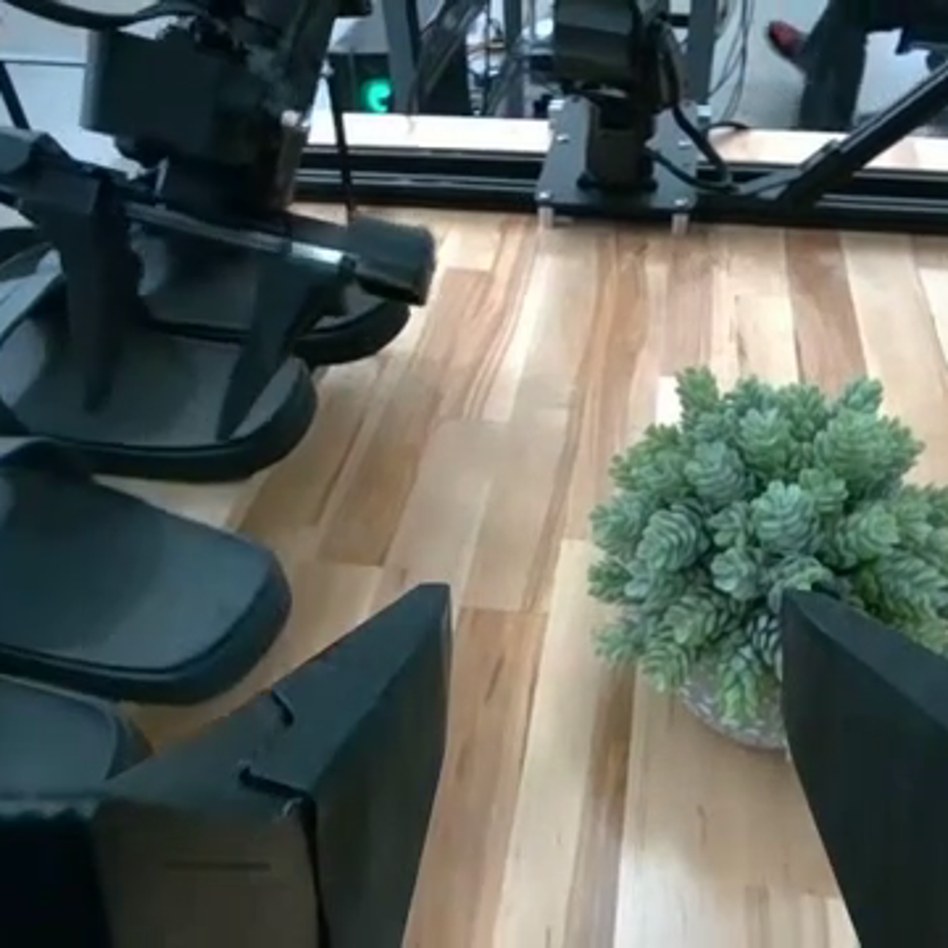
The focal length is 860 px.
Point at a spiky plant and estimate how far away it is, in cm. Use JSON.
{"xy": [764, 504], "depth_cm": 28.5}
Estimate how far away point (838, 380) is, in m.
0.550
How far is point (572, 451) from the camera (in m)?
0.507
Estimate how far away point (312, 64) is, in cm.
34.6
